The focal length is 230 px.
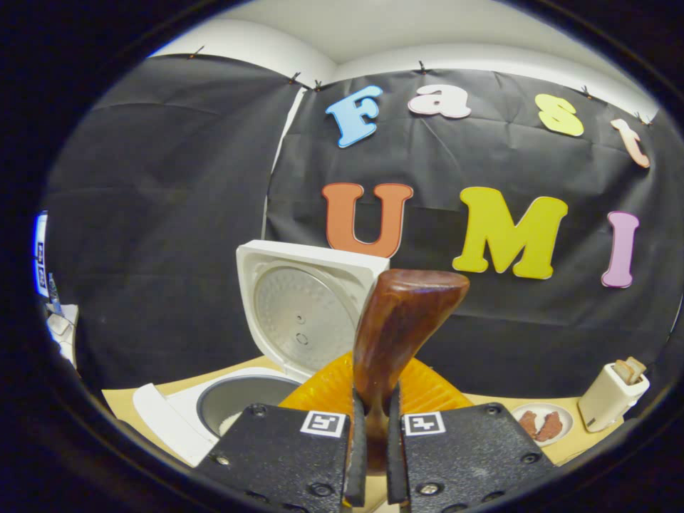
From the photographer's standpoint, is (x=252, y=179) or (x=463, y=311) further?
(x=252, y=179)

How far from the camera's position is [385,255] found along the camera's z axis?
0.729m

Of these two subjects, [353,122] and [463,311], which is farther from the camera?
[353,122]

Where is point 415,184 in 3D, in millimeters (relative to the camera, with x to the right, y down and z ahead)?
(232, -267, 676)

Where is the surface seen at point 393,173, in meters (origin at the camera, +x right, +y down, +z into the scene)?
(0.166, -0.317, 0.706)

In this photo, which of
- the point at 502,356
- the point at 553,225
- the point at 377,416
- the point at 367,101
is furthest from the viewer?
the point at 367,101

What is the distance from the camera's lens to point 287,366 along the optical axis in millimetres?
320

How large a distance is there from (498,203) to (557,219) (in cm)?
21.8

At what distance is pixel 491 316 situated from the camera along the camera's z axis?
0.588 meters

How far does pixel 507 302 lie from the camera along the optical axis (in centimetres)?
56.4

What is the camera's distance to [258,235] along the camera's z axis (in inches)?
34.93

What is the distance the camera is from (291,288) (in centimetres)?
27.2

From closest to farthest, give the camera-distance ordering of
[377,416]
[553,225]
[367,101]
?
[377,416], [553,225], [367,101]

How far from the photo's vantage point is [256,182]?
2.721 feet

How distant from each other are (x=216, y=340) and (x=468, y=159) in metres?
1.188

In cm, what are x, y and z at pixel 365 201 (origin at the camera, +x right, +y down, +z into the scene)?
(7.5, -21.3, 75.6)

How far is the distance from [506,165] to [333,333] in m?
0.732

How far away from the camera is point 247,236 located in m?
0.837

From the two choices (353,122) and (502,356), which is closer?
(502,356)

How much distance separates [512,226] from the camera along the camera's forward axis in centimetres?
54.7

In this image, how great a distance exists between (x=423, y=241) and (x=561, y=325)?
1.962ft

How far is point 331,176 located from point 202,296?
71.7cm

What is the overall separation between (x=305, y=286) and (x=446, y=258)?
1.783 ft
